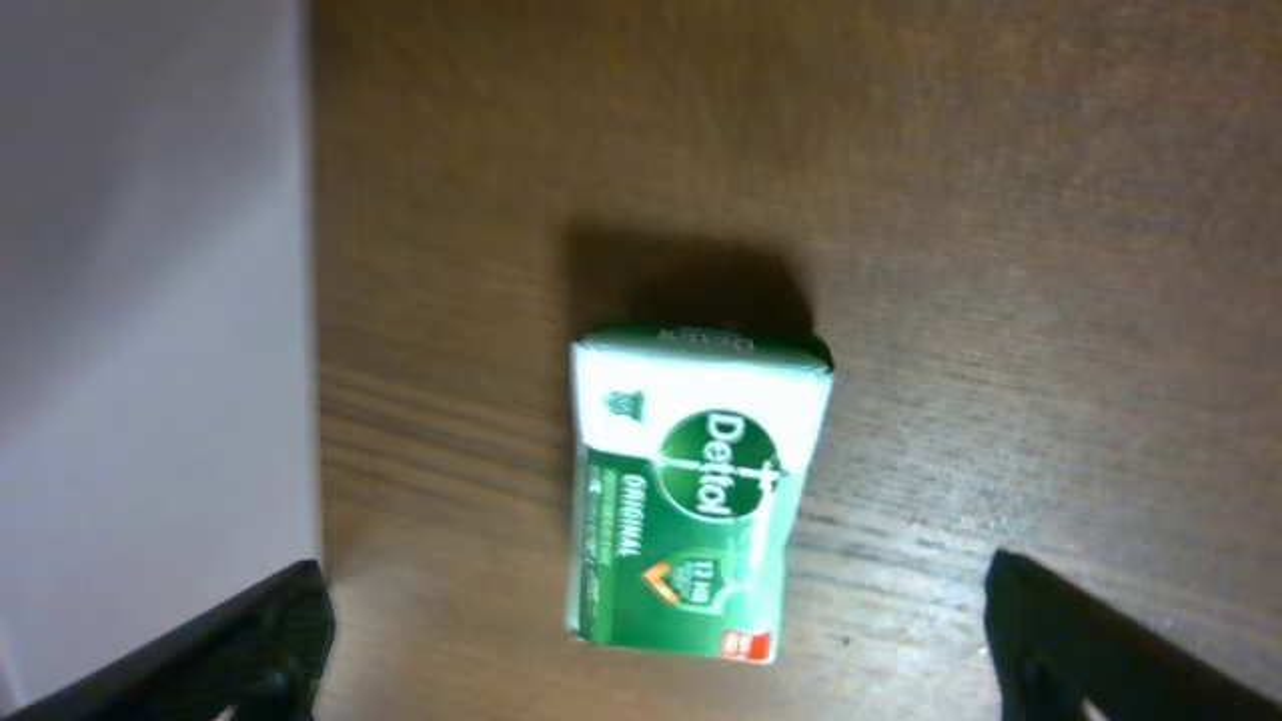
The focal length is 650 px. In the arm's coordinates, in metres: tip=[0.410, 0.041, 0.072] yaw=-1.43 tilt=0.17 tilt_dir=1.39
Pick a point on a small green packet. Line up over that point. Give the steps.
Small green packet: at (702, 401)
Spot straight below the gripper: (675, 429)
Gap right in the picture ≈ 0.005 m
Gap up in the picture ≈ 0.007 m
Picture right, in the arm's axes = (cos(yaw), sin(yaw)) = (cos(-1.43), sin(-1.43)) = (0.140, -0.990)
Picture up, in the arm's axes = (-sin(yaw), cos(yaw)) = (0.990, 0.140)
Move = gap right * picture right + gap up * picture up = 0.005 * (0.140, -0.990) + 0.007 * (0.990, 0.140) = (0.008, -0.004) m
Goal = tip + move = (0.410, 0.041) + (0.008, -0.004) = (0.418, 0.037) m
Length of the move = sqrt(0.008^2 + (-0.004)^2) = 0.009 m
Lined up before the move (within 0.02 m)? 0.009 < 0.02, so yes
